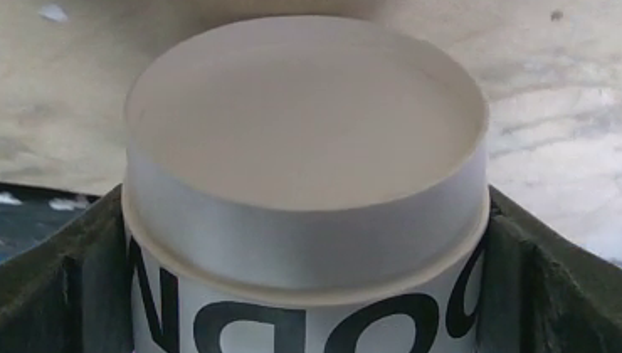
Q1. How far into the scene is point 347,269, counting from the camera (inches)?
A1. 4.1 inches

Q2. Can you tell how far point 2,212 is from the camera (inches)?
A2. 9.3 inches

Q3. Pick the nearer of point 602,212 and point 152,52.
A3. point 152,52

Q4. closer to camera: point 63,52 or point 94,105?
A4. point 63,52

Q5. How far back from the lens is point 22,57 (inches)?
A5. 6.0 inches

Q6. How far would I have to move to get from point 63,52 to point 94,105 in a straight line (inches)?
A6. 1.0 inches

